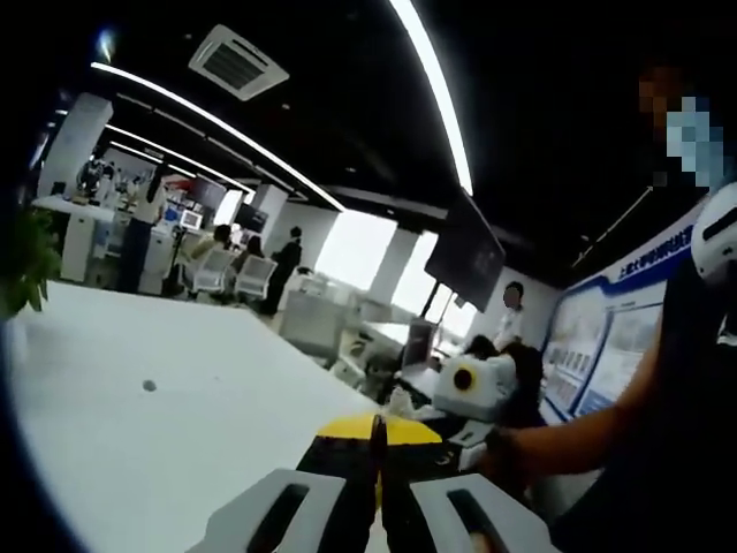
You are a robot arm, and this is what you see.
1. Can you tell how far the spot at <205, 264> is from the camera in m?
2.06 m
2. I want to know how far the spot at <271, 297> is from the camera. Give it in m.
3.43 m
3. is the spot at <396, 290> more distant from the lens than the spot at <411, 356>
yep
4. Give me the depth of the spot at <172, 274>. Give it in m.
2.18 m
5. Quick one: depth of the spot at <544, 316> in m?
3.81 m
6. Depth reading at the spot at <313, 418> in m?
0.61 m
